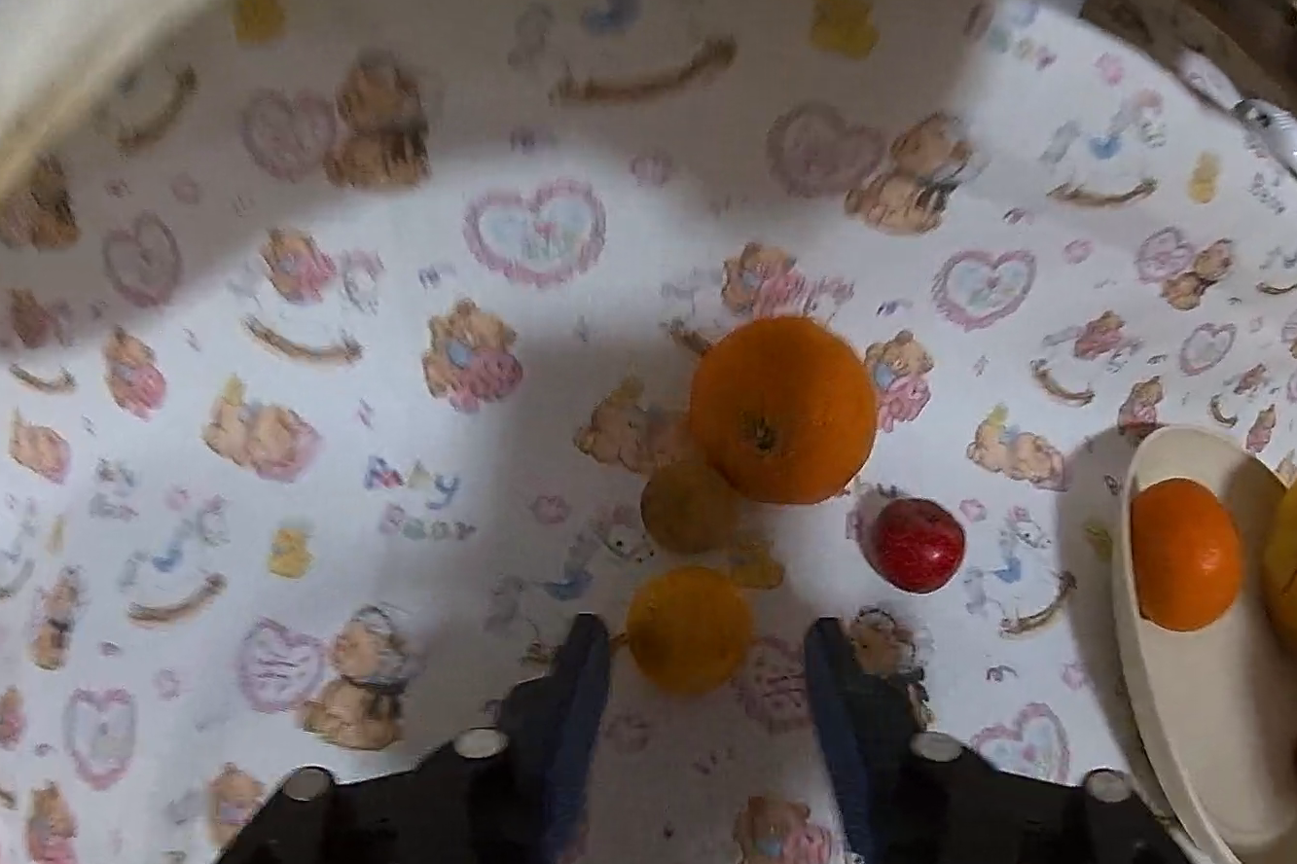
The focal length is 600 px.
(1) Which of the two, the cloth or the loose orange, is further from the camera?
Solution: cloth
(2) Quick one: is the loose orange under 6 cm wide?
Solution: Yes
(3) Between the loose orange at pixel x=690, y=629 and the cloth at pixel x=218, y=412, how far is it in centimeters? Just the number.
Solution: 16.8
